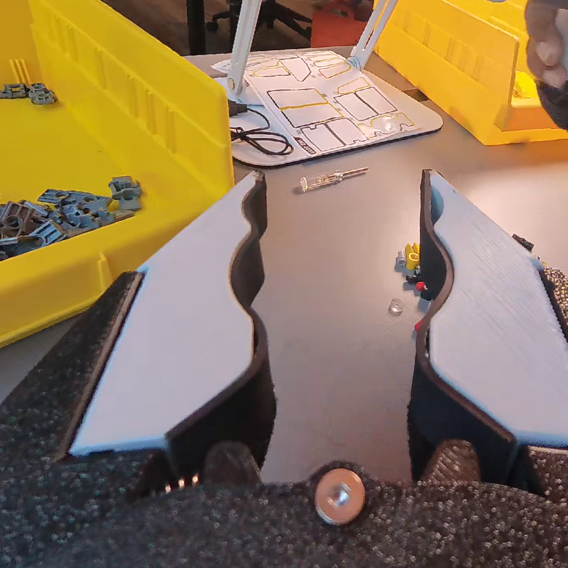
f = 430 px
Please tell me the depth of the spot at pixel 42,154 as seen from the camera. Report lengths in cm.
32.2 centimeters

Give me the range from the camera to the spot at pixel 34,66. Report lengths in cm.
37.9 centimeters

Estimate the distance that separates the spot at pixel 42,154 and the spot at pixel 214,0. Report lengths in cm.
312.2 centimeters

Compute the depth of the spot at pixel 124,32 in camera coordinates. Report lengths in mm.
241 millimeters

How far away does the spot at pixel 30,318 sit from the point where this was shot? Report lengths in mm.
194 millimeters

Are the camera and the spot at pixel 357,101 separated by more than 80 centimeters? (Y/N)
N

